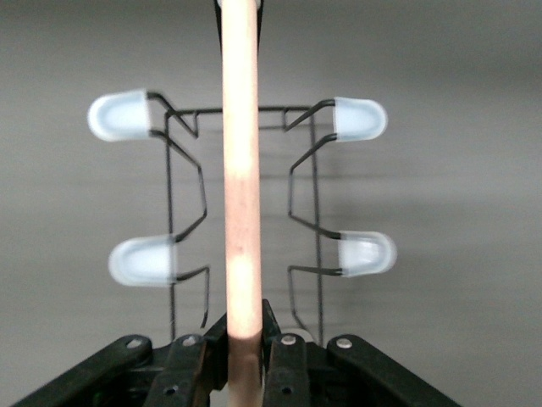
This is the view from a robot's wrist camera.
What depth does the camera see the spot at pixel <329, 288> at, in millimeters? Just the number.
397

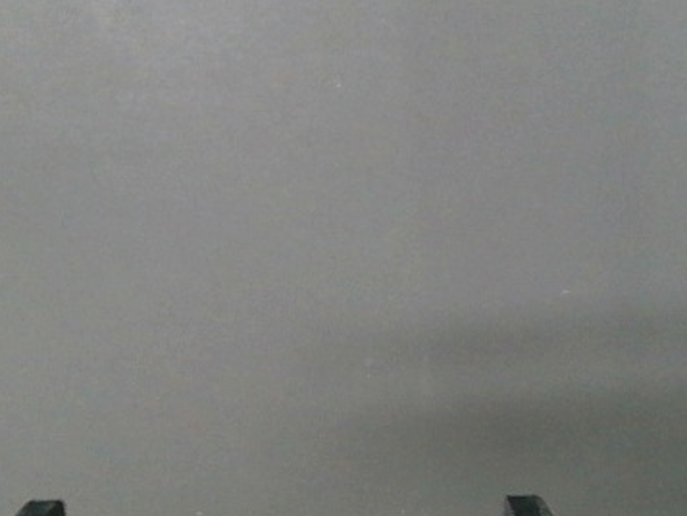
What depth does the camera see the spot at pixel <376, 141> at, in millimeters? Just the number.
547

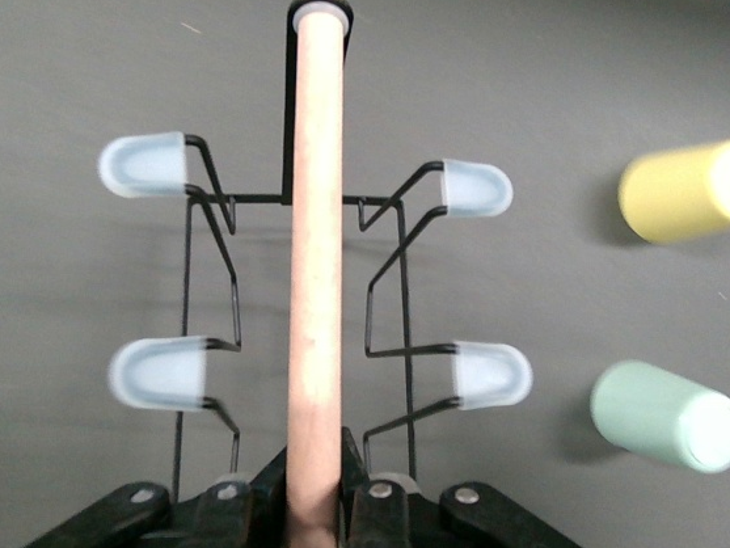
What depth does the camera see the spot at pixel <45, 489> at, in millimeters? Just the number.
354

